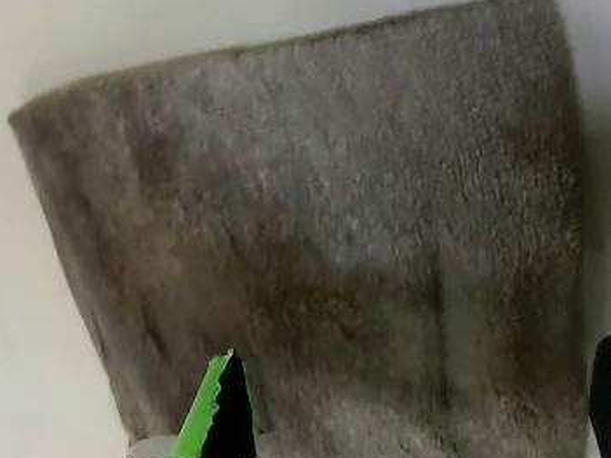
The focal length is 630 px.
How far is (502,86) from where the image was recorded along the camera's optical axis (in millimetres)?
138

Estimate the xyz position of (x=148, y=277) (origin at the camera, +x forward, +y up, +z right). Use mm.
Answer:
(188, -15, -47)

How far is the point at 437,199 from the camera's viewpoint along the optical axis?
152 millimetres

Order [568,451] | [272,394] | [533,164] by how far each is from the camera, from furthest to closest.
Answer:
[272,394] → [568,451] → [533,164]

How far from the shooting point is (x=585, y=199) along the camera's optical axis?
0.145m

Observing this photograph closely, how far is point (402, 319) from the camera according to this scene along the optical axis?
16.6cm

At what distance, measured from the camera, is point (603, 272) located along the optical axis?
0.492 ft

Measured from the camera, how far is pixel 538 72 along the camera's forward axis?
0.134 m

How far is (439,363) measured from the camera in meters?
0.166

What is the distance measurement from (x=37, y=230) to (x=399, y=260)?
13.0 cm

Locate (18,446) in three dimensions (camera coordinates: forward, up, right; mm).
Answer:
(267, -104, -133)

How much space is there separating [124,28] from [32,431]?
0.185m

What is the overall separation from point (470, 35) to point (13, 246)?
176 mm

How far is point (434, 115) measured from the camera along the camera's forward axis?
0.476ft

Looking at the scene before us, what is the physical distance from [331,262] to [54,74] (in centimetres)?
10.5

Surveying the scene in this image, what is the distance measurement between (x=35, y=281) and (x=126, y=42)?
10.0cm

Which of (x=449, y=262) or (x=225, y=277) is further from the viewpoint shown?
(x=225, y=277)

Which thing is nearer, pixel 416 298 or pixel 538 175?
pixel 538 175

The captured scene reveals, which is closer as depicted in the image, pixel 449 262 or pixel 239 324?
pixel 449 262

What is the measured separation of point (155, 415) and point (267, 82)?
11.8 centimetres

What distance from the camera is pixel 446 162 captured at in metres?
0.148

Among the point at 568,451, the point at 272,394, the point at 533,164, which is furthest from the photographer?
the point at 272,394

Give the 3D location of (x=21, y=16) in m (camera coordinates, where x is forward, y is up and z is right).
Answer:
(0.183, 0.067, -0.092)
